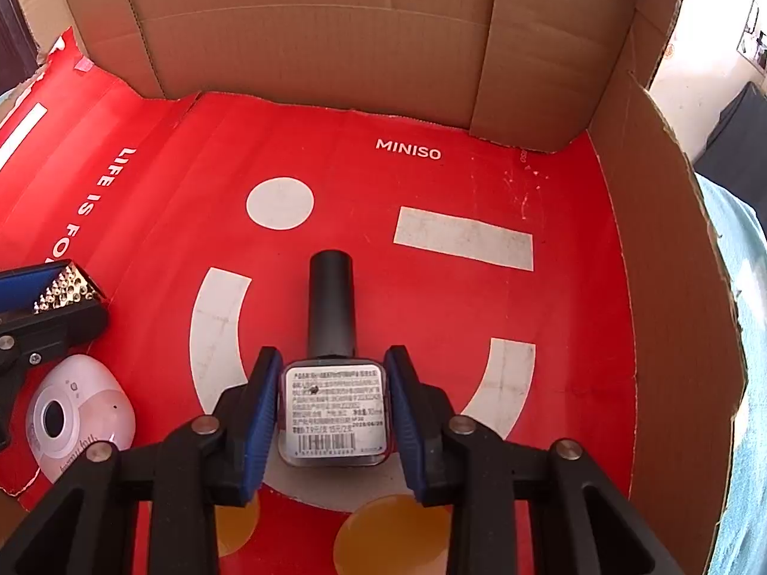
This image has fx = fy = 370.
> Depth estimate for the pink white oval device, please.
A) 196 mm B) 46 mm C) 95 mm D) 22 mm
C
